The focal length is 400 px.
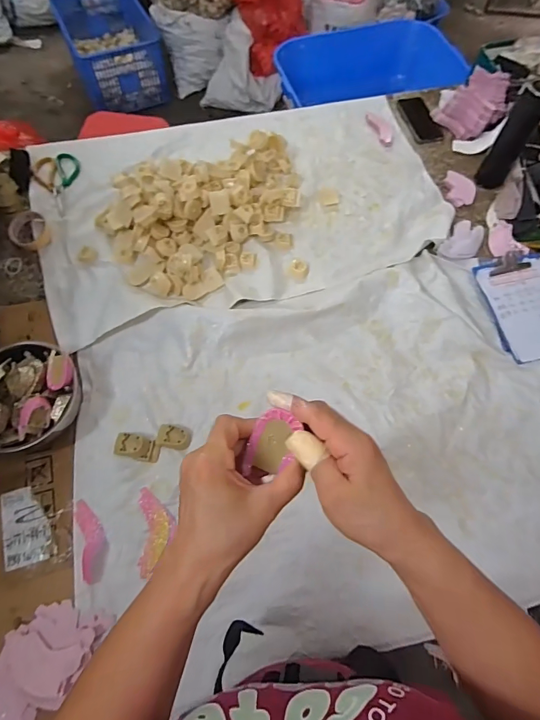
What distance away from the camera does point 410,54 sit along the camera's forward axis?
4.792ft

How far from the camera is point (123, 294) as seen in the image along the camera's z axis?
2.693 feet

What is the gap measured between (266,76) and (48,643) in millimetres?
2434

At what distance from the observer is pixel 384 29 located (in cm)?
142.3

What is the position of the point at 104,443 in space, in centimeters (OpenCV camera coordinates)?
(-29.3, 14.7, 70.8)

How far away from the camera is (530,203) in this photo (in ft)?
3.03

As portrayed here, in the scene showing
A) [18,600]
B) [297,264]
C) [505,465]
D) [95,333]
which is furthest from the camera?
[297,264]

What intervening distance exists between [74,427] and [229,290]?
1.300 feet

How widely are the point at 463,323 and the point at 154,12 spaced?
233.4 cm

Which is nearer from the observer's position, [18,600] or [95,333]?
[18,600]

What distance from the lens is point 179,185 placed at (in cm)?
84.7

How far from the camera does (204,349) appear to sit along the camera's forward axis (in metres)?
0.77

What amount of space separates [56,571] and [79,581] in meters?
0.04

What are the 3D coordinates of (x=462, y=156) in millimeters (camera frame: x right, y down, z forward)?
(491, -518, 1020)

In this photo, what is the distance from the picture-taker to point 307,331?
0.78 m

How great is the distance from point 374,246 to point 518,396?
1.374 ft

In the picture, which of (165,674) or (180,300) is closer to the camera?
(165,674)

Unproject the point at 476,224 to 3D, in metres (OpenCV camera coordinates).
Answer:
(0.482, -0.317, 0.936)

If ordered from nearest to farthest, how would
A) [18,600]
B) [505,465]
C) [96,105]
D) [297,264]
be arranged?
[18,600]
[505,465]
[297,264]
[96,105]

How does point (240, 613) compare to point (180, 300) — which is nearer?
point (240, 613)

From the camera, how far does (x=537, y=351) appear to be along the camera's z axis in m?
0.78

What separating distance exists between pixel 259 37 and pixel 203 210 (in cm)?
165.7

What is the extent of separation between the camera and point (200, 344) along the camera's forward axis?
766 millimetres
